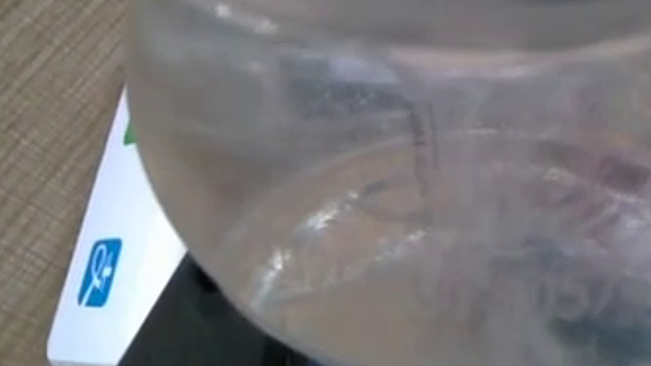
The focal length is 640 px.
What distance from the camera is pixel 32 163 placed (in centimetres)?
19.0

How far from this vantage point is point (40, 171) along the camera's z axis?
7.49 inches

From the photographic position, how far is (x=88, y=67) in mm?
201

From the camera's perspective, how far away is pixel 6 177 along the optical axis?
0.608 ft

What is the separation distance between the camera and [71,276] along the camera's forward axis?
0.192 metres

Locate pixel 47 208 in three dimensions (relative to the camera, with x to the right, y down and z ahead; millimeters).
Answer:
(-76, 6, 191)

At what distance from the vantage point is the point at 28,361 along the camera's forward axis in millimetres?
185

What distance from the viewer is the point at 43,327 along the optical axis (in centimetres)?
18.8

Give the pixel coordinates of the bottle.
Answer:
[503, 69]

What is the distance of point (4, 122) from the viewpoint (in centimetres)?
18.6

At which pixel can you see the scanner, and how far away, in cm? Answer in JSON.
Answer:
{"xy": [118, 273], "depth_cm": 19.0}
